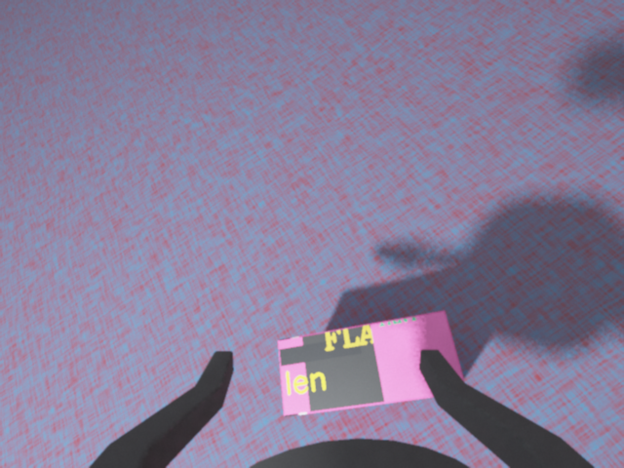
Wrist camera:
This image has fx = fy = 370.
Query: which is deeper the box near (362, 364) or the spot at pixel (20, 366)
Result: spot at pixel (20, 366)
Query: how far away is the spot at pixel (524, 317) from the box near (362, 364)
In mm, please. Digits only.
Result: 141
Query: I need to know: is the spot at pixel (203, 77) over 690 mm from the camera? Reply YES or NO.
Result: NO
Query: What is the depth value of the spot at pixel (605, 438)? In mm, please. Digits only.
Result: 230
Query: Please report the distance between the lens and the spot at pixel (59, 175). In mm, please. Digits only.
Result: 470
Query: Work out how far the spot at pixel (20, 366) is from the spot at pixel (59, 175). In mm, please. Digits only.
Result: 230
